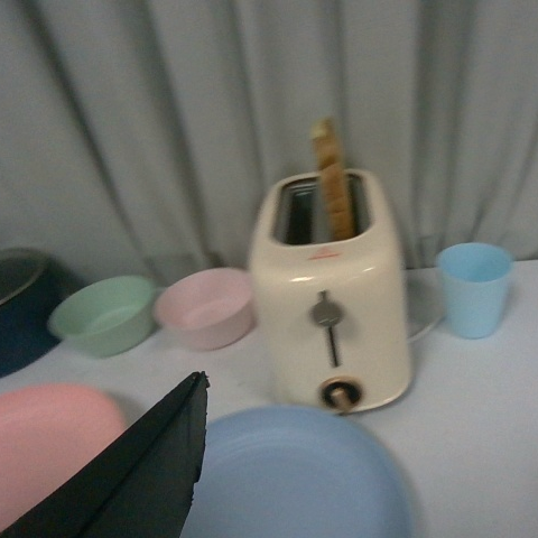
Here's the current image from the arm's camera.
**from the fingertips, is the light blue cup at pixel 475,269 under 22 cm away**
Nope.

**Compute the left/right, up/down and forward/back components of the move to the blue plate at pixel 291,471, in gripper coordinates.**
Left by 4.5 cm, down by 25.6 cm, forward by 16.2 cm.

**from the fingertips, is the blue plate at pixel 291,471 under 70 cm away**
Yep.

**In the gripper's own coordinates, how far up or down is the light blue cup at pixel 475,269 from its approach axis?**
Down by 16.8 cm.

